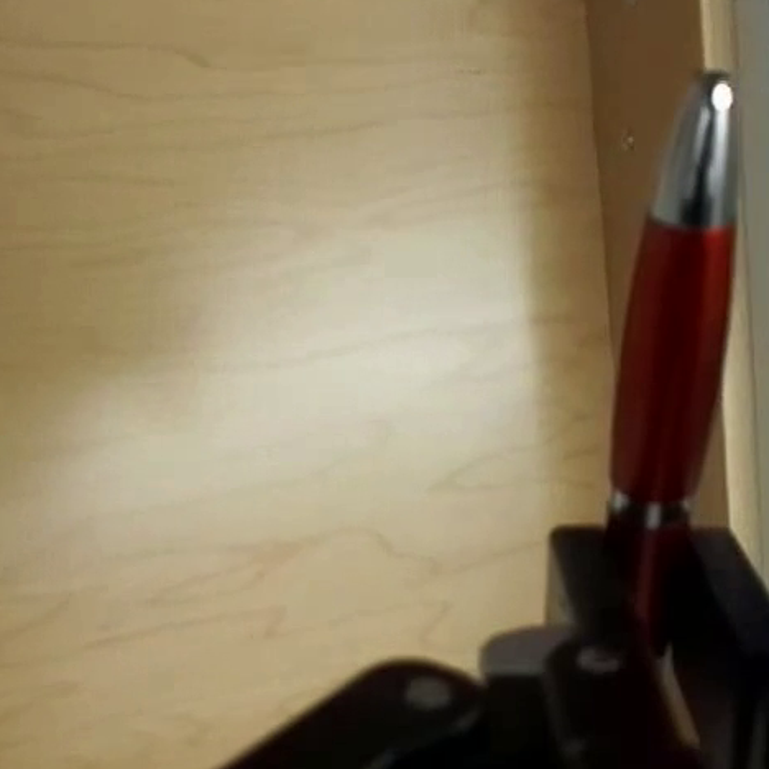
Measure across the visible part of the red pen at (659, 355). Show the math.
Actual size ~ 1.3 cm
Opposite edges: (619, 350), (722, 364)
Apparent size = sqrt((722 - 619)**2 + (364 - 350)**2) = 104 px
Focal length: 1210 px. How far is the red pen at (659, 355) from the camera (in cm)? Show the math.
Distance = focal length * actual size / apparent size = 1210 * 1.3 / 104 = 15.1 cm
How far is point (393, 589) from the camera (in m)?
0.48
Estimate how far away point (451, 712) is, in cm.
11.7
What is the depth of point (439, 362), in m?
0.47
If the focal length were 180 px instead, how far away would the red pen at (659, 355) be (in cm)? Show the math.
Distance = focal length * actual size / apparent size = 180 * 1.3 / 104 = 2.2 cm
